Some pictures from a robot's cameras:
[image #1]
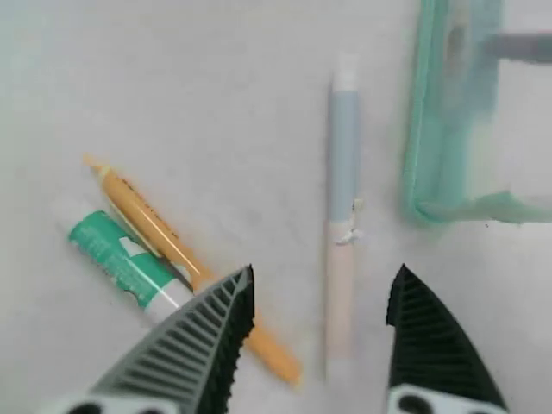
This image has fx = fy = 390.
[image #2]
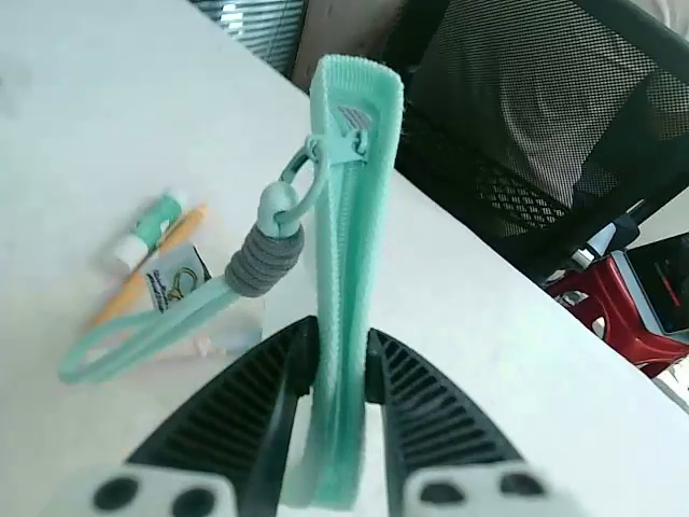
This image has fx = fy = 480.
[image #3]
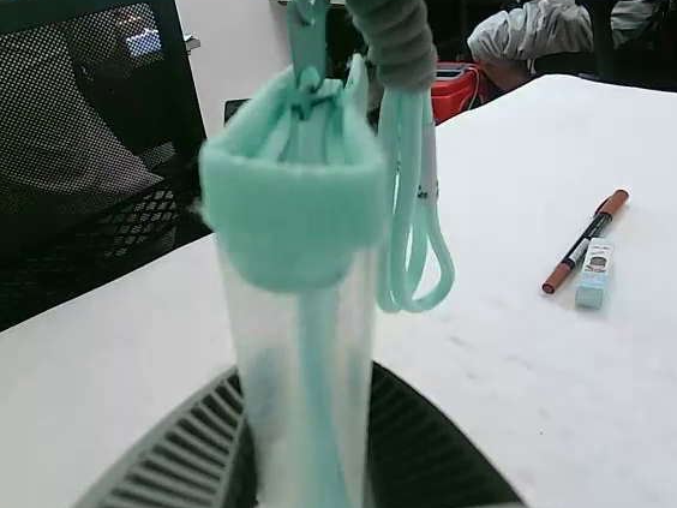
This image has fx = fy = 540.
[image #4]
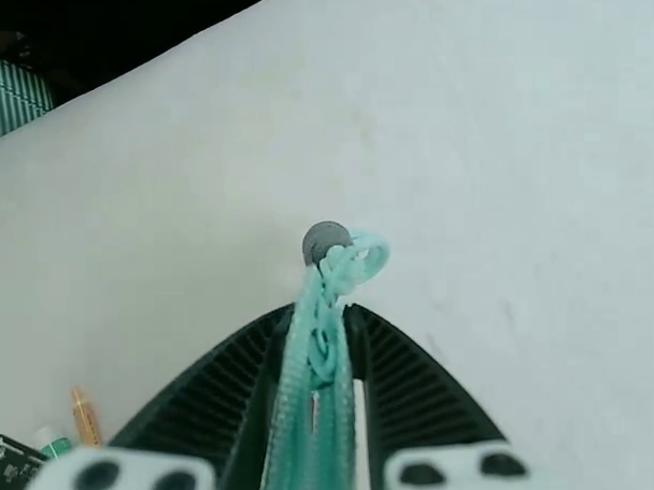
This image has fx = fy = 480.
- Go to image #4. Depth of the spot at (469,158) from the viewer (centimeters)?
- 30.1 cm.
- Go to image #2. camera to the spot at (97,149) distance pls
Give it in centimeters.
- 36.8 cm.
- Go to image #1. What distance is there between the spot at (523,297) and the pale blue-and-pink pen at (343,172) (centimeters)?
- 9.6 cm.
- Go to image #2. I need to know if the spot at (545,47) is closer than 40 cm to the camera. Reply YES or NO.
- NO.
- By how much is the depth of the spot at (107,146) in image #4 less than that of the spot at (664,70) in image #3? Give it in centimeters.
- 110.9 cm.
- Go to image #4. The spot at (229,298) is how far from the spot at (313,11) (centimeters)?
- 21.0 cm.
